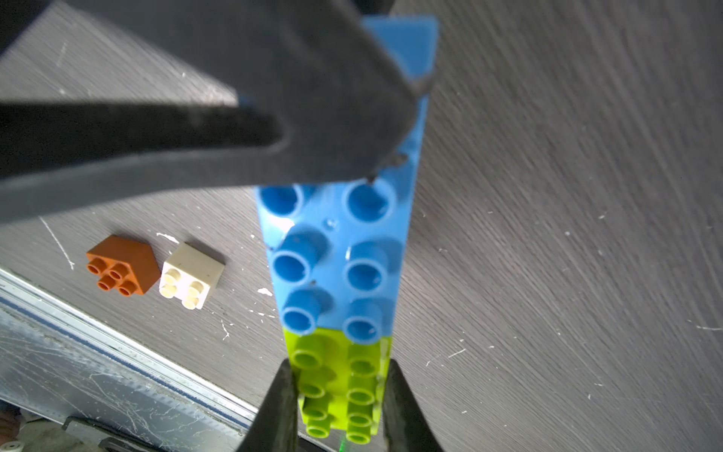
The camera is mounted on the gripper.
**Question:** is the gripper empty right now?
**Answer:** no, it's holding something

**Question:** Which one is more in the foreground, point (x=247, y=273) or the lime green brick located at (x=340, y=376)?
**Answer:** lime green brick located at (x=340, y=376)

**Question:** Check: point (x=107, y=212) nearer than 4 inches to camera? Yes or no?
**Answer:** no

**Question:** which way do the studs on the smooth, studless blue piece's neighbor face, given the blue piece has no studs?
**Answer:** The blue piece does have studs, and they face the camera like those on the lime piece it touches.

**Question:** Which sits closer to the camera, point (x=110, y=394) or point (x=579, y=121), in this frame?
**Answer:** point (x=579, y=121)

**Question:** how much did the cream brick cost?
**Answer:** can't tell from the photo

